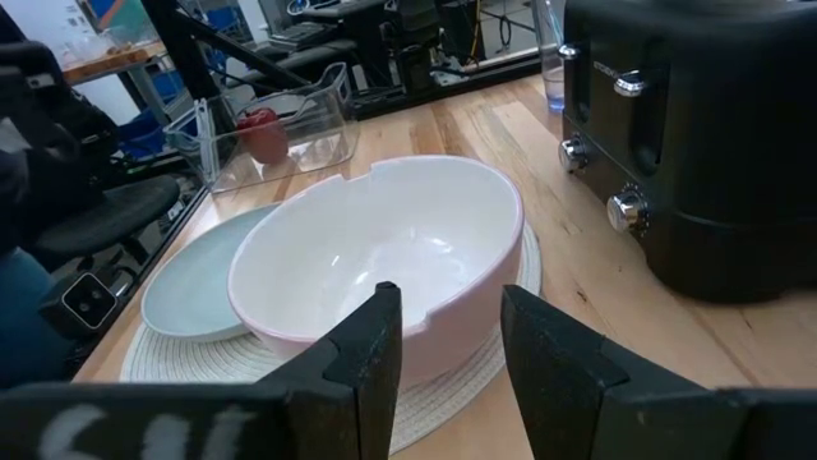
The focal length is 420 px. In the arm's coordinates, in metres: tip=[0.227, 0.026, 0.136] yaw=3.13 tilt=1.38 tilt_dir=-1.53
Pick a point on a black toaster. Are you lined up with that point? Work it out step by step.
Black toaster: pixel (696, 141)
Going straight down, the gripper lands: below the picture
Offset right in the picture ≈ 0.134 m
Offset up in the picture ≈ 0.130 m
Picture right, in the arm's axes = (cos(yaw), sin(yaw)) = (cos(3.13), sin(3.13)) = (-1.000, 0.012)
Picture up, in the arm's axes = (-sin(yaw), cos(yaw)) = (-0.012, -1.000)
Move = offset right · picture right + offset up · picture up = 0.134 · (-1.000, 0.012) + 0.130 · (-0.012, -1.000) = (-0.136, -0.128) m
New position = tip + move = (0.227, 0.026) + (-0.136, -0.128) = (0.091, -0.102) m
Length of the move = √((-0.136)² + (-0.128)²) = 0.187 m
Lined up (within 0.02 m)? 0.187 ≥ 0.02, so no
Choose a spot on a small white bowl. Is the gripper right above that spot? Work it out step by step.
Small white bowl: pixel (382, 261)
Going straight down, the gripper lands: below the picture
Offset right in the picture ≈ -0.066 m
Offset up in the picture ≈ 0.201 m
Picture right, in the arm's axes = (cos(yaw), sin(yaw)) = (cos(3.13), sin(3.13)) = (-1.000, 0.012)
Picture up, in the arm's axes = (-sin(yaw), cos(yaw)) = (-0.012, -1.000)
Move = offset right · picture right + offset up · picture up = -0.066 · (-1.000, 0.012) + 0.201 · (-0.012, -1.000) = (0.064, -0.202) m
New position = tip + move = (0.227, 0.026) + (0.064, -0.202) = (0.291, -0.176) m
Length of the move = √(0.064² + (-0.202)²) = 0.212 m
Lined up (within 0.02 m)? 0.212 ≥ 0.02, so no
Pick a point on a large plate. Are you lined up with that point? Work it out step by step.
Large plate: pixel (192, 288)
Going straight down, the gripper lands: below the picture
Offset right in the picture ≈ -0.272 m
Offset up in the picture ≈ 0.245 m
Picture right, in the arm's axes = (cos(yaw), sin(yaw)) = (cos(3.13), sin(3.13)) = (-1.000, 0.012)
Picture up, in the arm's axes = (-sin(yaw), cos(yaw)) = (-0.012, -1.000)
Move = offset right · picture right + offset up · picture up = -0.272 · (-1.000, 0.012) + 0.245 · (-0.012, -1.000) = (0.269, -0.248) m
New position = tip + move = (0.227, 0.026) + (0.269, -0.248) = (0.496, -0.222) m
Length of the move = √(0.269² + (-0.248)²) = 0.366 m
Lined up (within 0.02 m)? 0.366 ≥ 0.02, so no
